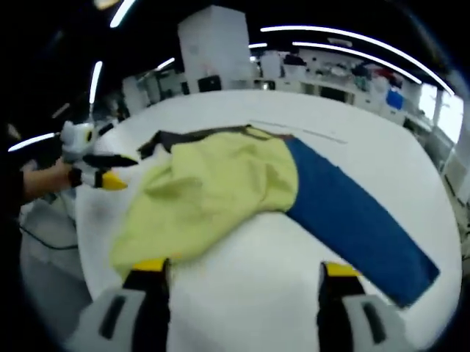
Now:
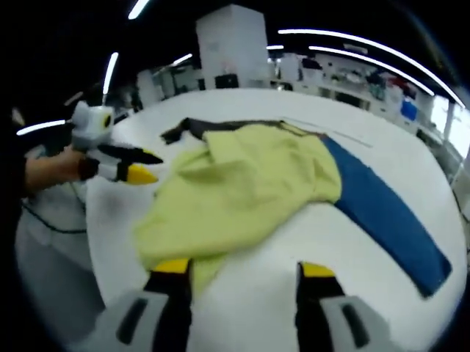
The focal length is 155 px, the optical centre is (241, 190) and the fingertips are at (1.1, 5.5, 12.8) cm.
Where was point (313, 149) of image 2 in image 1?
[275, 154]
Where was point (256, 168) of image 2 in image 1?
[211, 180]
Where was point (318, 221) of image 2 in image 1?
[263, 231]
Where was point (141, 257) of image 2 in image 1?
[115, 267]
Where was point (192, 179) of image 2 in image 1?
[155, 196]
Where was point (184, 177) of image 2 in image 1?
[149, 194]
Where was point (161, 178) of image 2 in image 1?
[133, 195]
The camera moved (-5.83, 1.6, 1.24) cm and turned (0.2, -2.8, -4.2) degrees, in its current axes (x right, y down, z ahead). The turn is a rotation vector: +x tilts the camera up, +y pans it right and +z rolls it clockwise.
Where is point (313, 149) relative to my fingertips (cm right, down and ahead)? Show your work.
Match in image 1: (275, 154)
Lens distortion: too large to triangulate
Estimated depth ~ 26.6 cm
Right of the camera ~ 13.8 cm
Down from the camera ~ -7.8 cm
From the fingertips = (right, down, depth) - fingertips = (13.8, -7.8, 26.6) - (1.1, 5.5, 12.8) = (12.7, -13.3, 13.8) cm
Between the fingers? no
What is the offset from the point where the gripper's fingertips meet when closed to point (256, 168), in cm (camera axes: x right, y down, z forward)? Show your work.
Match in image 1: (211, 180)
Lens distortion: small
Corrected for the turn = (211, 180) rotated by (-0.2, 2.8, 4.2) degrees = (220, 179)
Parallax in x = 220 - 256 = -36 px
Pixels from centre = 220 - 241 = -21 px
Depth = (focal length * move right - pixels from centre * move ahead) / parallax = (155 * (-5.83) - (-21) * 1.24) / (-36) = (-903.65 - (-26.04)) / (-36) = -877.61 / (-36) = 24.4 cm
Right of the camera = (x - centre x) * depth / focal length = (256 - 241) * 24.4 / 155 = 2.4 cm
Down from the camera = (y - centre y) * depth / focal length = (168 - 190) * 24.4 / 155 = -3.5 cm
From the fingertips = (right, down, depth) - fingertips = (2.4, -3.5, 24.4) - (1.1, 5.5, 12.8) = (1.3, -9.0, 11.6) cm
Between the fingers? no
